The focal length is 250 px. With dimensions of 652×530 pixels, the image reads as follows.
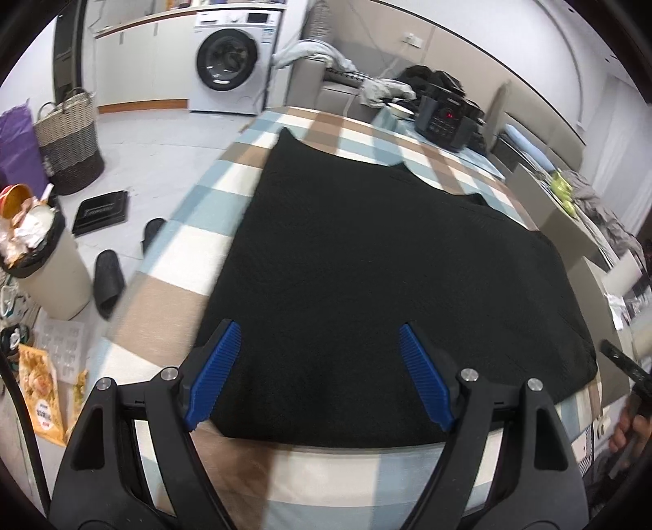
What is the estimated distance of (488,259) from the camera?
0.306 m

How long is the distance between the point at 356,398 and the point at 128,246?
106.0 centimetres

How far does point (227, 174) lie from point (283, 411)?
12.10 inches

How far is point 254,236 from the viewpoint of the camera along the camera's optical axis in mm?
231

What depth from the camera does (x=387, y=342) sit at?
0.193 meters

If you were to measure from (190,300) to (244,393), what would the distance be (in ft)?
0.319

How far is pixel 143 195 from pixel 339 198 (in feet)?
3.961

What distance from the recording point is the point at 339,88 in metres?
1.421

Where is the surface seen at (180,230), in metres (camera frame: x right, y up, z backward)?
(-0.150, 0.027, -0.241)

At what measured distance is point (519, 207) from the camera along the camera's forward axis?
550mm

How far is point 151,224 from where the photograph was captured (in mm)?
872

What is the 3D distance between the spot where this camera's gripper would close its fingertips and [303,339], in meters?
0.055

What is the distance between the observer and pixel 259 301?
0.190m

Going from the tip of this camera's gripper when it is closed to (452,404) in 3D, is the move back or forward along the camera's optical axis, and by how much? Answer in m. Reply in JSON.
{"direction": "back", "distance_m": 0.068}

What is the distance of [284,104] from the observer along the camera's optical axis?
5.068 feet

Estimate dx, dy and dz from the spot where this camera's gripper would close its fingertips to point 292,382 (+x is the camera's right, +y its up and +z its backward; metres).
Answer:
(-0.018, -0.051, -0.023)

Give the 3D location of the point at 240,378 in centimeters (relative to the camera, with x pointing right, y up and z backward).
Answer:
(-5.2, -8.1, -14.6)

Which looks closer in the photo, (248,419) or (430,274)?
(248,419)

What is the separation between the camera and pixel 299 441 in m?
0.131

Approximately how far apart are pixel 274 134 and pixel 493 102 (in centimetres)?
319.7

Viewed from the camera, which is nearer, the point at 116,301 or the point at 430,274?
the point at 430,274

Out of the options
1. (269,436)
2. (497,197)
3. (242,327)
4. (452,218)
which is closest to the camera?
(269,436)

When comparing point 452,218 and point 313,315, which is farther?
point 452,218

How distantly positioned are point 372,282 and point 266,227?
11.4 cm

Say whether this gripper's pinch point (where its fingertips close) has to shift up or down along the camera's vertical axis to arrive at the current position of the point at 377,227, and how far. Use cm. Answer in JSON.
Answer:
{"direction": "up", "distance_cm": 6.8}

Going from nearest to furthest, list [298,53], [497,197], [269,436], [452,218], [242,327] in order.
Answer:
[269,436]
[242,327]
[452,218]
[497,197]
[298,53]

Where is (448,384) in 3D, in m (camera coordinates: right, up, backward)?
(0.045, -0.044, -0.070)
